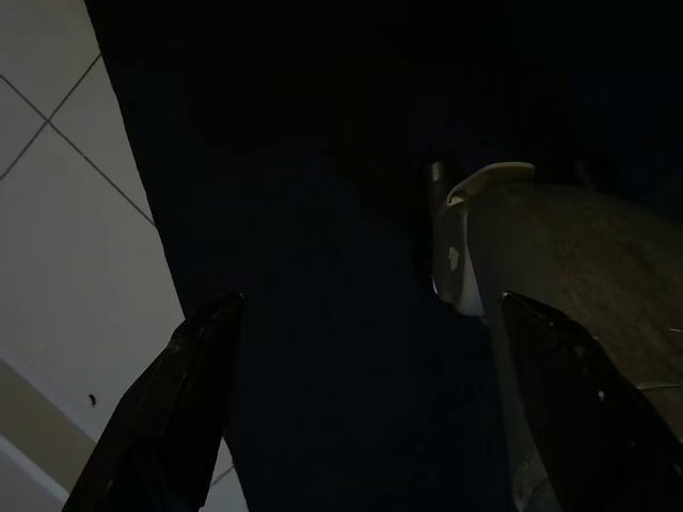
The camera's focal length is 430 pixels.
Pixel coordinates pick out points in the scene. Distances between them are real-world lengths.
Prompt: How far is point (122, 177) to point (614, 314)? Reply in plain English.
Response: The actual distance between point (122, 177) and point (614, 314) is close to 676 millimeters.

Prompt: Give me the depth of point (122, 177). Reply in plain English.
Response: Seen from the camera, point (122, 177) lies at a depth of 637 millimeters.

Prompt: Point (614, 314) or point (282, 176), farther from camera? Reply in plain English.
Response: Comparing point (282, 176) and point (614, 314), the more distant object is point (282, 176).

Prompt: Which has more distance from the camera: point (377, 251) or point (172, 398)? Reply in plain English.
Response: Checking point (172, 398) against point (377, 251), the farther from the camera turns out to be point (377, 251).

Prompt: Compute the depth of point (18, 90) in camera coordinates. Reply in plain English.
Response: Point (18, 90) sits 611 millimeters from the camera.

